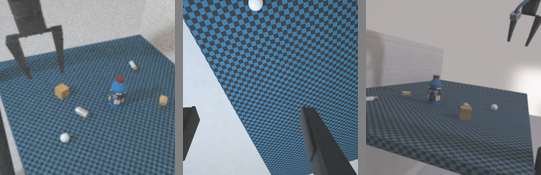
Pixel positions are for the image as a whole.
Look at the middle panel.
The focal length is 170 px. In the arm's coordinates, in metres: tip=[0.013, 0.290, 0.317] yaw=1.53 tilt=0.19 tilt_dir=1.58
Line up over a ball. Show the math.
Ball: pixel (255, 4)
Where the gripper would land: (230, 10)
Gap right in the image ≈ 0.051 m
Gap up in the image ≈ 0.014 m
Image right, in the arm's axes = (cos(yaw), sin(yaw)) = (cos(1.53), sin(1.53)) = (0.041, 0.999)
Image up, in the arm's axes = (-sin(yaw), cos(yaw)) = (-0.999, 0.041)
Move = gap right × image right + gap up × image up = 0.051 × (0.041, 0.999) + 0.014 × (-0.999, 0.041) = (-0.012, 0.052) m
Goal = tip + move = (0.013, 0.290) + (-0.012, 0.052) = (0.001, 0.342) m
Distance to move = √((-0.012)² + 0.052²) = 0.053 m
Lined up before the move (within 0.02 m)? 0.053 ≥ 0.02, so no
